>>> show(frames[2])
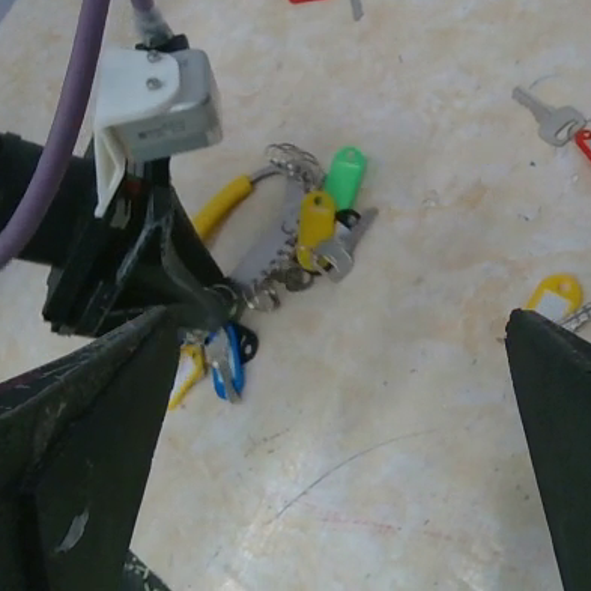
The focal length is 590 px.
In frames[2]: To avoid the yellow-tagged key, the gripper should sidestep left.
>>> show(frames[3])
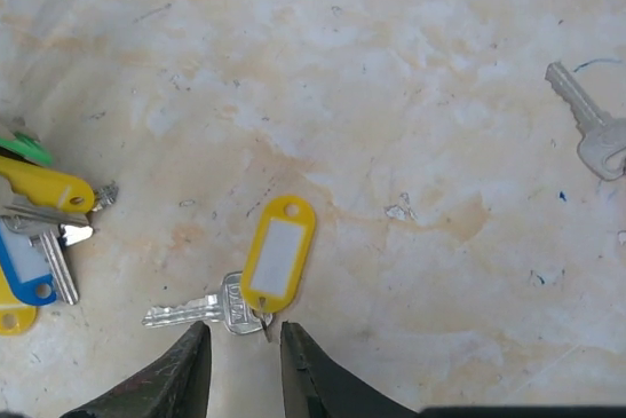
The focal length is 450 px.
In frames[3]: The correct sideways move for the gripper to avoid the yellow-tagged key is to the right.
